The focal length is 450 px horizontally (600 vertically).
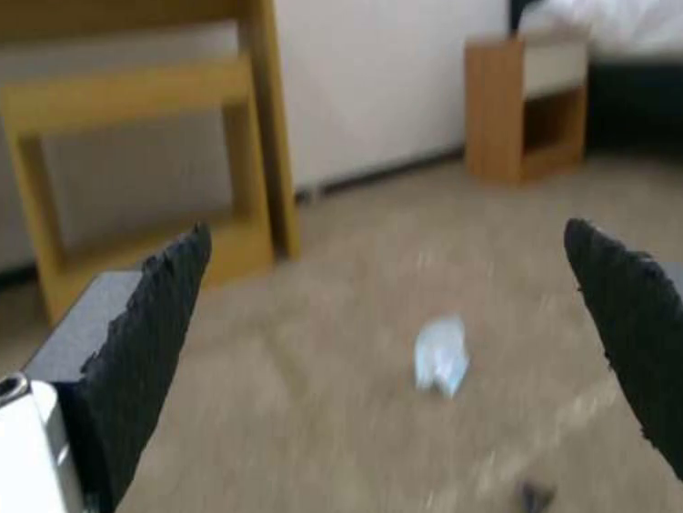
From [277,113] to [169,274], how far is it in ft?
4.140

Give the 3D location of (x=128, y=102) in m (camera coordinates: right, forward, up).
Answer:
(-0.554, 1.170, 0.303)

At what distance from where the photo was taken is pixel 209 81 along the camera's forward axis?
1.243 metres

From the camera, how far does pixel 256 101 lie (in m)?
1.416

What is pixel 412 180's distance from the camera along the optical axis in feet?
6.586

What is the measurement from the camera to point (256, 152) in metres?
1.319

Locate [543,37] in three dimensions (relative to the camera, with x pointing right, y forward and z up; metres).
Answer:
(0.767, 1.641, 0.622)

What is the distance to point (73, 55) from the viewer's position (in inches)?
58.99

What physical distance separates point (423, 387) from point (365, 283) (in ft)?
1.381

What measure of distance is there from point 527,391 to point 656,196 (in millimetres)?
1063

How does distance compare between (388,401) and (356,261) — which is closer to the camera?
(388,401)

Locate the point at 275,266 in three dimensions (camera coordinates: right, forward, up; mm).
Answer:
(-205, 1404, -24)

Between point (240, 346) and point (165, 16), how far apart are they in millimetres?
919

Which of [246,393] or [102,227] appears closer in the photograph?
[246,393]

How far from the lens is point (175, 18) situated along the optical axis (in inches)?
58.15

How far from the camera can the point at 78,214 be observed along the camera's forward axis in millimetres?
1581

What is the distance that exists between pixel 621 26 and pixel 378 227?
1.150 metres

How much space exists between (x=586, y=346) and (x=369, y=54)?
4.502 ft

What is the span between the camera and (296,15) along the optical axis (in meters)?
1.770

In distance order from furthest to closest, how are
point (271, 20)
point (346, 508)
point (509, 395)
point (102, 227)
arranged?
point (102, 227), point (271, 20), point (509, 395), point (346, 508)

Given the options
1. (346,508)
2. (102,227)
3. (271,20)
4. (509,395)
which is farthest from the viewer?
(102,227)

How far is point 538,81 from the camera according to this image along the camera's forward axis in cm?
167.0

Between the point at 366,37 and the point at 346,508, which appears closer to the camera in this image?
the point at 346,508
